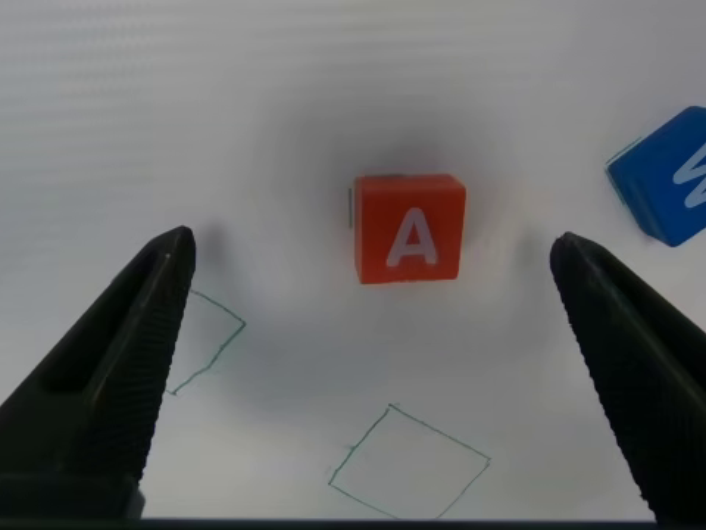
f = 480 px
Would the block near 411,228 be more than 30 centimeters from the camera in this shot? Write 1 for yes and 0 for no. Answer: 0
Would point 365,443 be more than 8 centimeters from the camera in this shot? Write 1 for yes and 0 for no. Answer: 1
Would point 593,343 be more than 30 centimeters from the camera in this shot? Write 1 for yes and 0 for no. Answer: 0
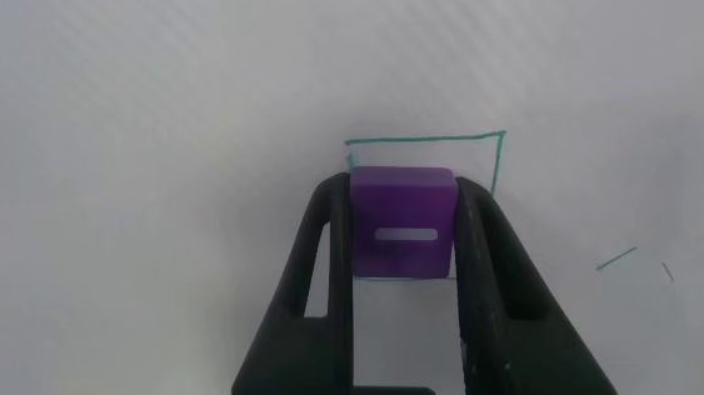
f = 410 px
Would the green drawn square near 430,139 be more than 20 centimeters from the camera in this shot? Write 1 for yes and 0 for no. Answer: 0
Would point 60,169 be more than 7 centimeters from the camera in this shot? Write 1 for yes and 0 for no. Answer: 1
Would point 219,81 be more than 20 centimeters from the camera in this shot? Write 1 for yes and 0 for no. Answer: 0
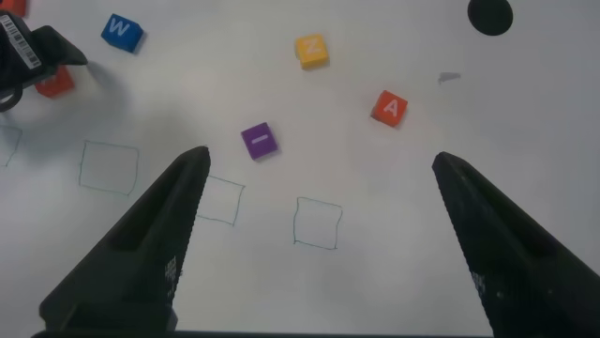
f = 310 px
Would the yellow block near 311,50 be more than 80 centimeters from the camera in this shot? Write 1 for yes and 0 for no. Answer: 0
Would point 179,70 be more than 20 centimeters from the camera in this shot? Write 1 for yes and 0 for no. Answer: 1
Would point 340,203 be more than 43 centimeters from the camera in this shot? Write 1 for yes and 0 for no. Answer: 0
